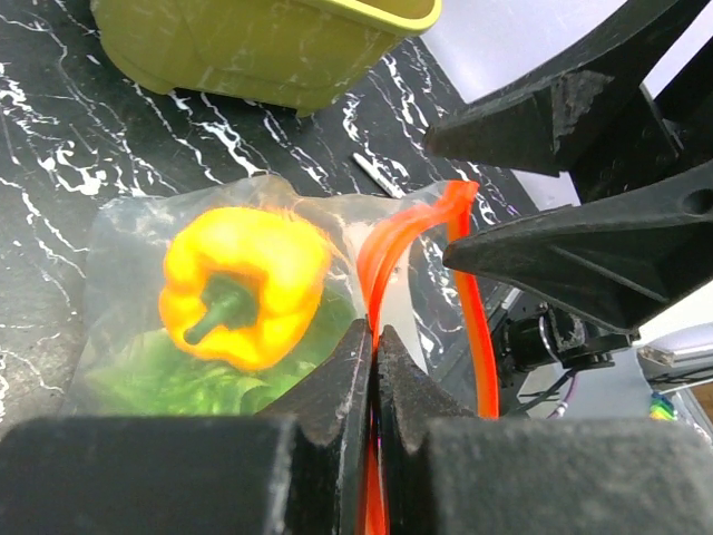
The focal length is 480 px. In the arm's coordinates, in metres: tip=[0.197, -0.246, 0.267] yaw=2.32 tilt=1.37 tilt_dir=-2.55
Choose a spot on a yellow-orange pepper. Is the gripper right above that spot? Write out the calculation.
Yellow-orange pepper: at (245, 264)
Spot straight below the gripper: (151, 423)
Error right in the image: about -0.021 m (as if seen from straight overhead; perspective puts the point's pixel right of the landing spot)
Error up in the image: about 0.040 m
Image right, in the arm's axes = (cos(yaw), sin(yaw)) = (cos(2.32), sin(2.32)) = (-0.681, 0.732)
Image up, in the arm's axes = (-sin(yaw), cos(yaw)) = (-0.732, -0.681)
Move = error right * image right + error up * image up = -0.021 * (-0.681, 0.732) + 0.040 * (-0.732, -0.681) = (-0.015, -0.043) m
Target = tip + move = (0.197, -0.246) + (-0.015, -0.043) = (0.182, -0.289) m
Length of the move = sqrt((-0.015)^2 + (-0.043)^2) = 0.046 m
Lined up (within 0.02 m)? 0.046 >= 0.02, so no
